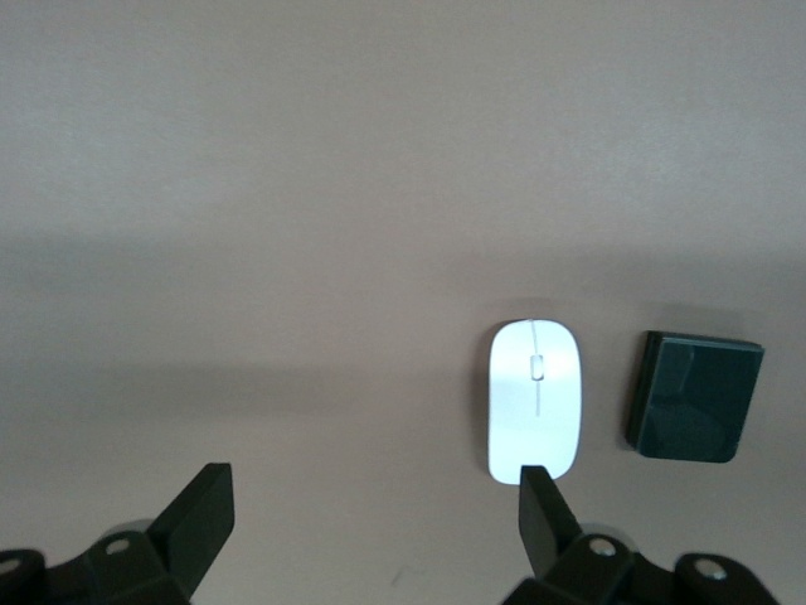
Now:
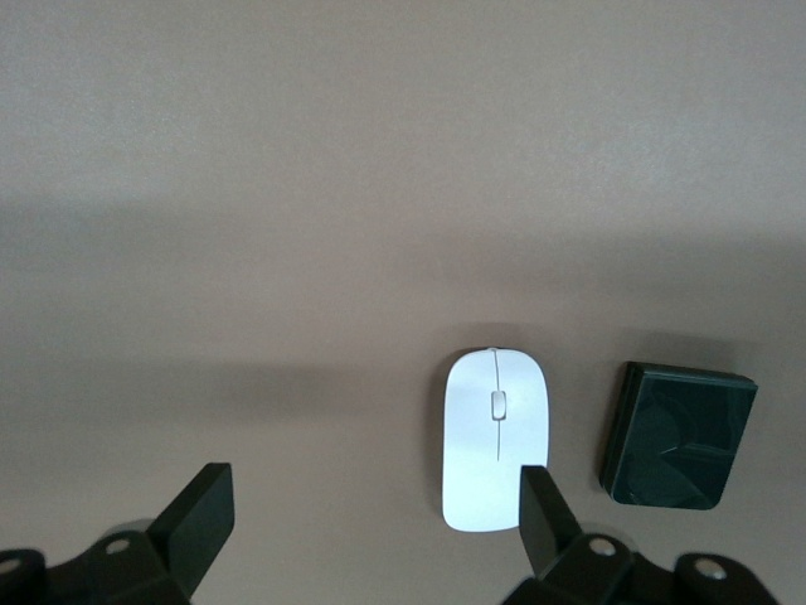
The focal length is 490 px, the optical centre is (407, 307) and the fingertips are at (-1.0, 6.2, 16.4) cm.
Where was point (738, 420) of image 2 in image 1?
[749, 379]
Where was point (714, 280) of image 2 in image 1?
[722, 257]
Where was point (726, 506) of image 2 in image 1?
[742, 459]
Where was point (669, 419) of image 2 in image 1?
[686, 380]
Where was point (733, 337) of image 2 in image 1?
[741, 308]
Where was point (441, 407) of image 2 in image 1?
[486, 371]
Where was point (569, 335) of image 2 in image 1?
[596, 308]
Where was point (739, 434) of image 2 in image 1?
[750, 391]
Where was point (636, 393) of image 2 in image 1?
[656, 358]
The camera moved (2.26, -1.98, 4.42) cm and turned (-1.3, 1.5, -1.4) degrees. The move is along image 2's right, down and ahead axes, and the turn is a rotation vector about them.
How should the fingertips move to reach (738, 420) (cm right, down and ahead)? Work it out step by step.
Match in image 1: (749, 379)
Lens distortion: small
Without the rotation = (749, 379) rotated by (1.3, -1.5, 1.4) degrees = (728, 375)
Disparity in y = 375 - 420 = -45 px
Pixels from centre = 375 - 307 = 68 px
Depth = (focal length × move down - pixels from centre × move ahead) / disparity = (490 × (-1.98) - 68 × 4.42) / (-45) = (-970.2 - 300.56) / (-45) = -1270.76 / (-45) = 28.2 cm
Right of the camera ≈ 19.3 cm
Down from the camera ≈ 6.5 cm
Offset = (right, down, depth) - fingertips = (19.3, 6.5, 28.2) - (-1.0, 6.2, 16.4) = (20.3, 0.3, 11.8) cm
Between the fingers? no
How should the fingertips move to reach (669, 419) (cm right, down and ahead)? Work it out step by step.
Match in image 1: (686, 380)
Lens distortion: small
Without the rotation = (686, 380) rotated by (1.3, -1.5, 1.4) degrees = (667, 374)
Disparity in y = 374 - 419 = -45 px
Pixels from centre = 374 - 307 = 67 px
Depth = (focal length × move down - pixels from centre × move ahead) / disparity = (490 × (-1.98) - 67 × 4.42) / (-45) = (-970.2 - 296.14) / (-45) = -1266.34 / (-45) = 28.1 cm
Right of the camera ≈ 15.2 cm
Down from the camera ≈ 6.5 cm
Offset = (right, down, depth) - fingertips = (15.2, 6.5, 28.1) - (-1.0, 6.2, 16.4) = (16.2, 0.3, 11.7) cm
Between the fingers? no
